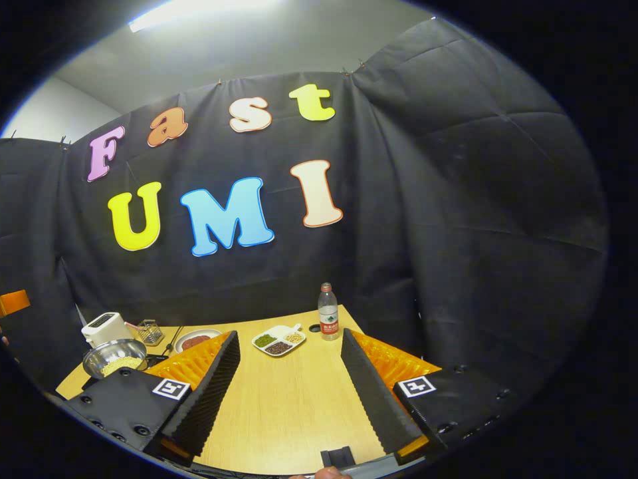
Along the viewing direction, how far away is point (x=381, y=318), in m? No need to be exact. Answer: ~0.90 metres.
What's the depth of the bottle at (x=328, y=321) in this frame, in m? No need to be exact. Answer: ~0.61 metres.
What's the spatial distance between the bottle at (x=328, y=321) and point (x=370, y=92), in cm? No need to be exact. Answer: ~118 centimetres.
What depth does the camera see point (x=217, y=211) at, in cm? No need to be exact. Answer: ~79 centimetres.
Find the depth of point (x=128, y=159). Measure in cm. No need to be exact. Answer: ~66 centimetres.
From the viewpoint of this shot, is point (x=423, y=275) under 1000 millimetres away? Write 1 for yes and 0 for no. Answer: 1
